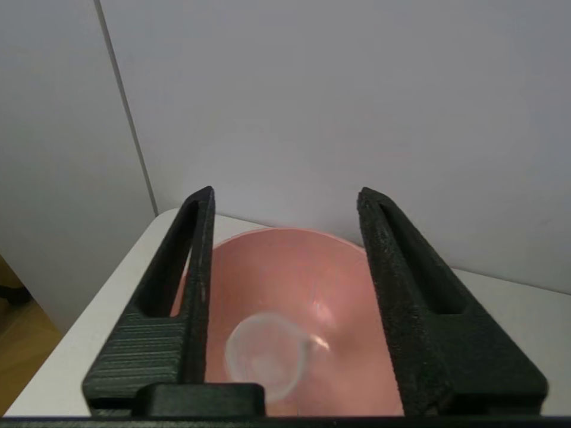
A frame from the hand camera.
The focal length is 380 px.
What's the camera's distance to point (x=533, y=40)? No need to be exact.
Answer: From the viewpoint of this photo, point (x=533, y=40) is 22 centimetres away.
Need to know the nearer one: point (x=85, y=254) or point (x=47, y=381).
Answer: For point (x=85, y=254) versus point (x=47, y=381), closer to the camera is point (x=47, y=381).
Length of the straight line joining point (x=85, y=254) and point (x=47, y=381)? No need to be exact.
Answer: A straight line from point (x=85, y=254) to point (x=47, y=381) would be 31 centimetres long.
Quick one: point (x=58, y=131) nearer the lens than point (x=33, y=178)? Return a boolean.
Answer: true
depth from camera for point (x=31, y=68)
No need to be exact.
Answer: The estimated depth of point (x=31, y=68) from the camera is 33 centimetres.
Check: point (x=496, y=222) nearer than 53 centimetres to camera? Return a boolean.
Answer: true
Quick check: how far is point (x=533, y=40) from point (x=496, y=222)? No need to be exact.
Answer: Point (x=533, y=40) and point (x=496, y=222) sit about 14 centimetres from each other.
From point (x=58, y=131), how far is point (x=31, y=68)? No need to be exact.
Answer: The distance of point (x=58, y=131) from point (x=31, y=68) is about 7 centimetres.
